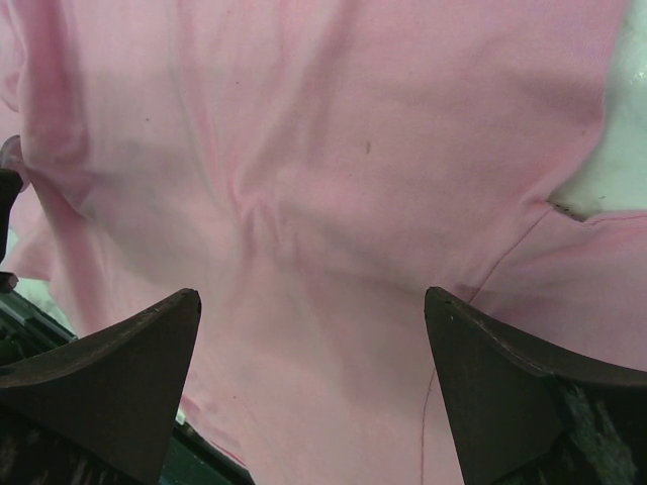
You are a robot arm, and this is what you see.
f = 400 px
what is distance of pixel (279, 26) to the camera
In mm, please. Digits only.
172
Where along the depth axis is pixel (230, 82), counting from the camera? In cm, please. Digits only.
19.6
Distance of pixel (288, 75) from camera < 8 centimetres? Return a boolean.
false
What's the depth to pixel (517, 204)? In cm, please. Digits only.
13.4
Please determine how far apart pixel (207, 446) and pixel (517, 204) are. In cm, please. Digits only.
29.9
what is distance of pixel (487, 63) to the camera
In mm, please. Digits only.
130
